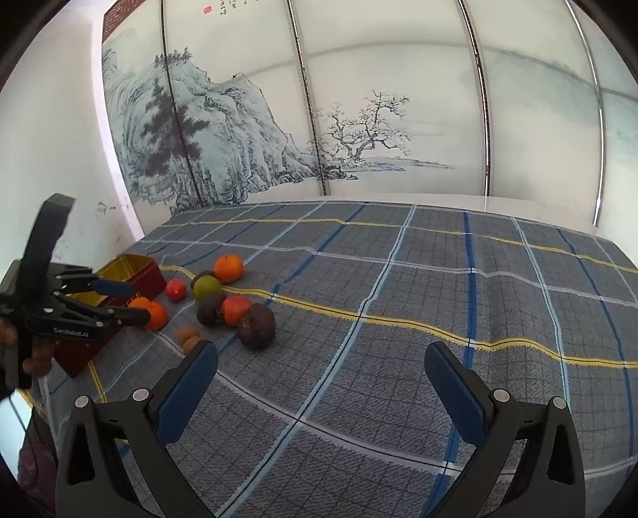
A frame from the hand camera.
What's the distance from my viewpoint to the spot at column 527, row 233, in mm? Looks like 305 millimeters.
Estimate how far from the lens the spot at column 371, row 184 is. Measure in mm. 681 millimeters, roughly.
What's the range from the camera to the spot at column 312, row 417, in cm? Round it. The spot at column 312, row 417 sits about 15 centimeters away.
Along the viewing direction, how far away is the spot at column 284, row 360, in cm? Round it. The spot at column 284, row 360 sits about 20 centimeters away.
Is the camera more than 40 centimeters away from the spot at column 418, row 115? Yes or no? yes
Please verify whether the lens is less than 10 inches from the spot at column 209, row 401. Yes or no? yes
